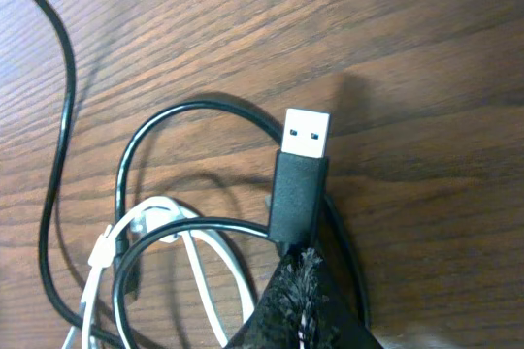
Jaw opening for the USB plug at x=301, y=168?
0.014 metres
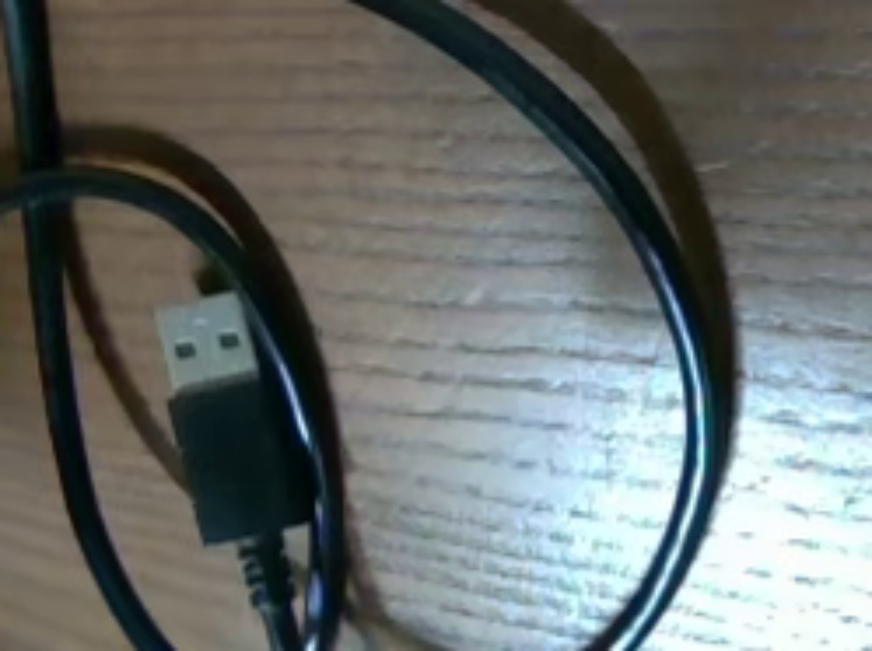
Jaw opening for the plug at x=250, y=477?
0.015 metres
